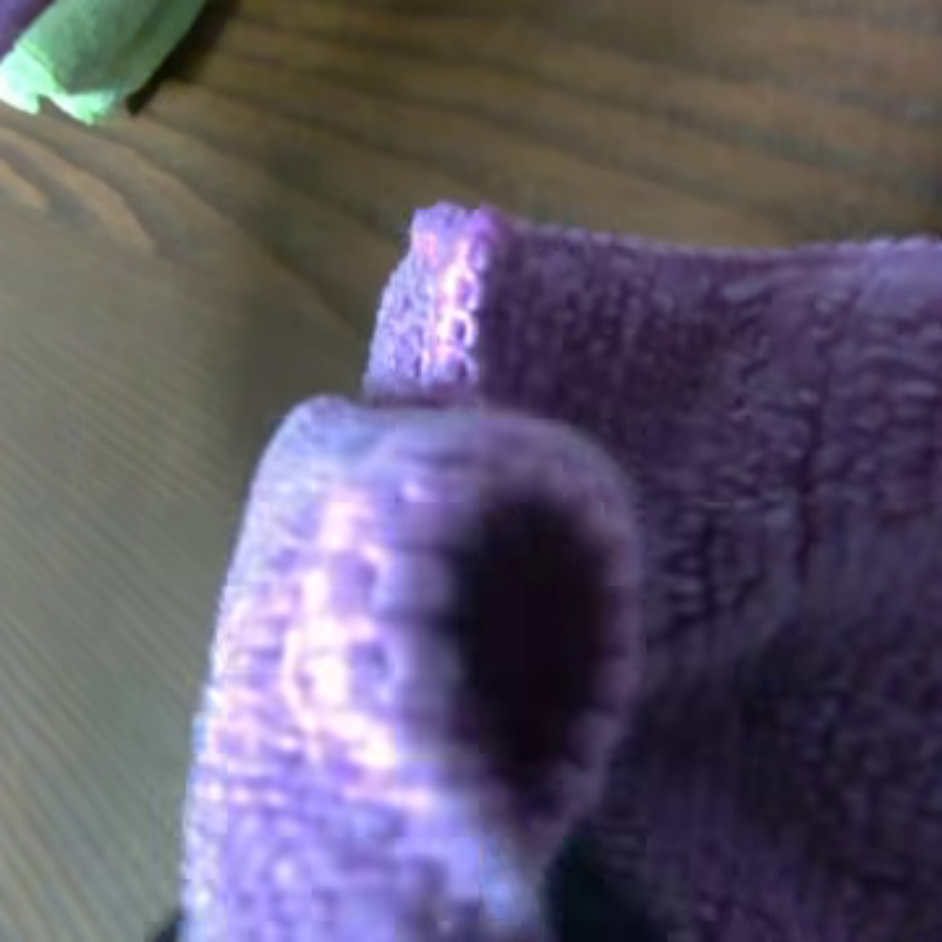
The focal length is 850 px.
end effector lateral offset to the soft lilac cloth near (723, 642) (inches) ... 1.4 to the right
